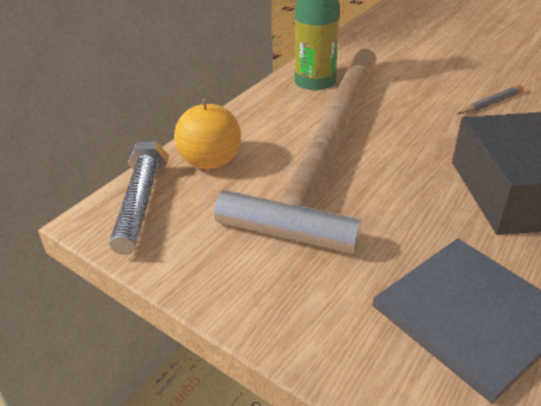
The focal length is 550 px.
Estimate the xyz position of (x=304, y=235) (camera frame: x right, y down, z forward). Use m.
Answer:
(0.025, 0.023, 0.409)

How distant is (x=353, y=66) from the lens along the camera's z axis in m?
0.600

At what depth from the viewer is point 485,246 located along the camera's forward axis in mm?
420

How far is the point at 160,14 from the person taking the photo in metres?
0.911

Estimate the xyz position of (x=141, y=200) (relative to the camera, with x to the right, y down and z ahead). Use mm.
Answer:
(-103, -3, 434)

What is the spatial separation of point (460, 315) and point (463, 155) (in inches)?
6.51

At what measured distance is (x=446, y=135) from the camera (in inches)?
21.07

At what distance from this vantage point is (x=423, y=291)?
1.233 ft

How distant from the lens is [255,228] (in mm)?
423

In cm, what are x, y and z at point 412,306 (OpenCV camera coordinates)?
(9.2, 6.6, 36.6)

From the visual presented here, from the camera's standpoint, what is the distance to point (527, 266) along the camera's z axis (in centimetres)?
40.4

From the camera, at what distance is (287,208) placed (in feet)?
1.362

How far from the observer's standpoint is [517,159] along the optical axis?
16.57 inches

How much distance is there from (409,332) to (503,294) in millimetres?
71
